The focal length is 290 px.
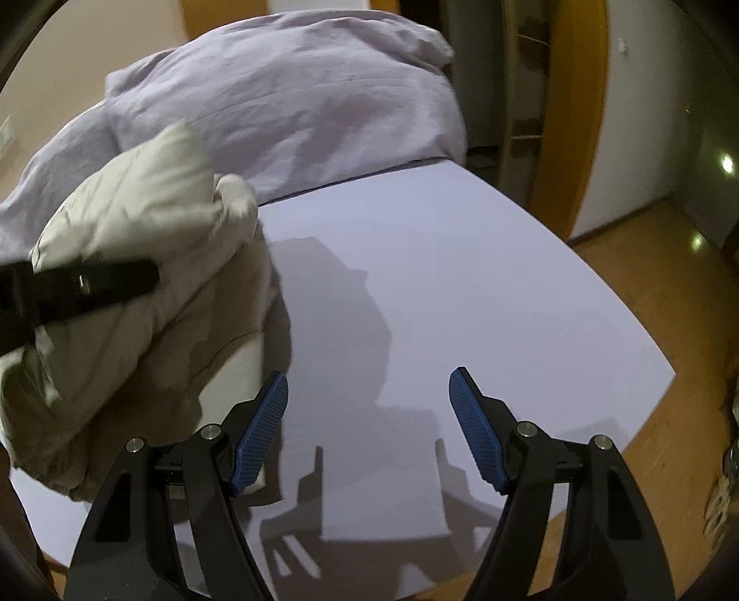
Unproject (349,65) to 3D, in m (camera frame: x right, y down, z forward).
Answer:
(-0.026, -0.343, 0.305)

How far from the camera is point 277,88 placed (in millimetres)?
288

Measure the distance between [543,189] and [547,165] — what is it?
0.13 meters

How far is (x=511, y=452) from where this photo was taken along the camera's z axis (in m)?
0.06

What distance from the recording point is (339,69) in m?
0.30

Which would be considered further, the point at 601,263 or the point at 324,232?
the point at 601,263

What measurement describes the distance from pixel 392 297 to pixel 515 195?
4.353 ft

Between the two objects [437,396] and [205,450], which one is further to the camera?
[437,396]

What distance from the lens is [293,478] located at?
147 mm

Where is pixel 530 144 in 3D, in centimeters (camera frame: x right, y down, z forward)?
(75.3, -72.2, 100.1)

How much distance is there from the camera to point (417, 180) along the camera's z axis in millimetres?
375

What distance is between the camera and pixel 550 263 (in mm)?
244

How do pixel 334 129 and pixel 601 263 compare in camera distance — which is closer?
pixel 334 129

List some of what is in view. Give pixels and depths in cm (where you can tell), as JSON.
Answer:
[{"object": "wooden floor", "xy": [655, 287]}, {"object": "bed", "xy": [462, 287], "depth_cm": 23.7}, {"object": "big purple pillow", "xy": [295, 107], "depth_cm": 31.0}]

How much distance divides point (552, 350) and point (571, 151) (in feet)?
3.99

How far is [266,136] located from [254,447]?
38.4cm

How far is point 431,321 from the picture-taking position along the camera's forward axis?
0.715 feet

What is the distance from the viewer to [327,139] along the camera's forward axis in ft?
1.15
